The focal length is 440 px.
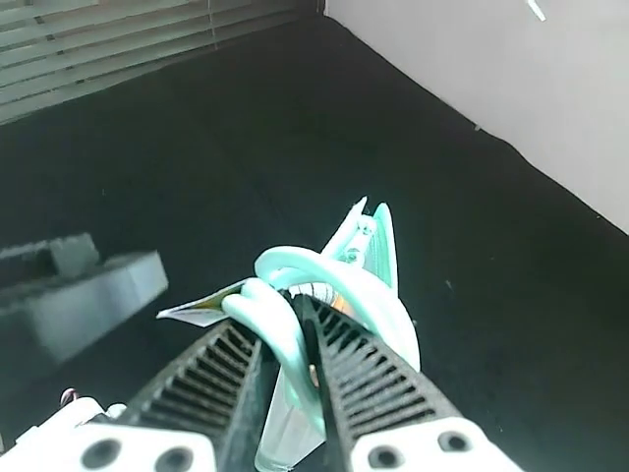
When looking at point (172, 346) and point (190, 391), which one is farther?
point (172, 346)

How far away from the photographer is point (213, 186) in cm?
51.2

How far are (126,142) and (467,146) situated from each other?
0.428 meters

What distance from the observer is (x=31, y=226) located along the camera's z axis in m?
0.467

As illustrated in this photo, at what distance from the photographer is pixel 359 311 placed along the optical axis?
124 millimetres

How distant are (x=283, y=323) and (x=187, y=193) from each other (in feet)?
1.381

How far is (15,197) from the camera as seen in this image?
489 millimetres

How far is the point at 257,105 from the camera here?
0.603m

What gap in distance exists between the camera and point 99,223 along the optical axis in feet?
1.552

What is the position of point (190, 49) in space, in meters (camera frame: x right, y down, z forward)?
(-0.203, -0.277, 0.663)

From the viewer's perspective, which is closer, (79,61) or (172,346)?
(172,346)

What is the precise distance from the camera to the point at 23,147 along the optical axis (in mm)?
531

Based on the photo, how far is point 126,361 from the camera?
1.282 feet

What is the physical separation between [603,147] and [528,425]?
28.4cm

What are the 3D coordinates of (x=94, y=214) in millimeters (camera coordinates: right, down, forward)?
(-250, -23, 480)

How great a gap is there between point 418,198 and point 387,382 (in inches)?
17.56

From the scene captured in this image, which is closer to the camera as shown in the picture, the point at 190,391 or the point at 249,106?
the point at 190,391
